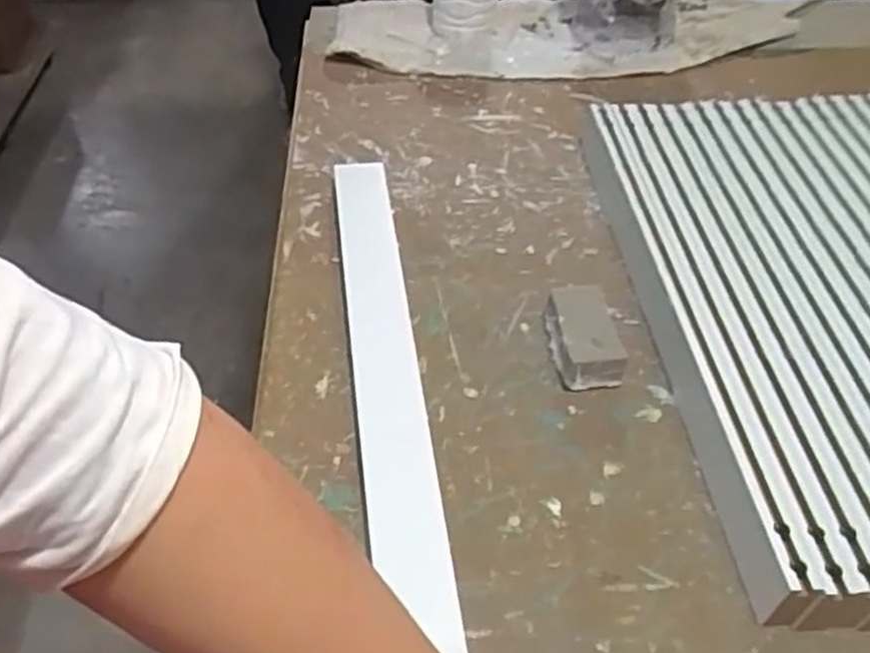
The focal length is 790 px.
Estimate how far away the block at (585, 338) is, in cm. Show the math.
Edge pixels: (584, 285), (584, 392)
Physical size ~ 6.8 cm
Size in the image = 392 - 285 = 107 px
Distance from the camera = focal length * physical size / size in the image = 790 * 6.8 / 107 = 50.2 cm
